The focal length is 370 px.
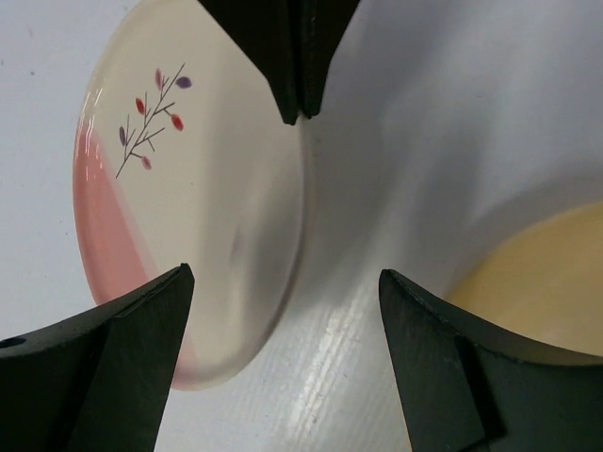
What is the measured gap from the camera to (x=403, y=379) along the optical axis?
115 millimetres

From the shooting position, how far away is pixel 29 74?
0.290 m

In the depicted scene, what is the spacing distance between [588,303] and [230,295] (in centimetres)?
18.5

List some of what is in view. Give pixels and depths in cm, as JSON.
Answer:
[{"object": "cream-and-pink plate", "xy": [189, 217], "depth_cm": 23.9}]

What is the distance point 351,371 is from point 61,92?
11.36 inches

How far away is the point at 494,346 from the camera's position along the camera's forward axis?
7.0cm

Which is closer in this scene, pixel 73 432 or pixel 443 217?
pixel 73 432

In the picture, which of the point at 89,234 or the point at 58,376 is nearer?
the point at 58,376

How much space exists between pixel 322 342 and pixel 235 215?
92 mm

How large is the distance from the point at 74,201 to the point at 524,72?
293 mm

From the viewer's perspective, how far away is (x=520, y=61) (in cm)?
17.2

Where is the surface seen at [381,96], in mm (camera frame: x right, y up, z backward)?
(43, 70, -195)

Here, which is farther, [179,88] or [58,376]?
[179,88]

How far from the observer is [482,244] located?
0.590ft

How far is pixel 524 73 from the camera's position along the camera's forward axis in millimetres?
171

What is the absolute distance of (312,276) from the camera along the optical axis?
212 millimetres

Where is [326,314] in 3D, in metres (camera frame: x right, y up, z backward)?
(0.015, -0.049, -0.210)

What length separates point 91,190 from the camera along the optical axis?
0.875ft
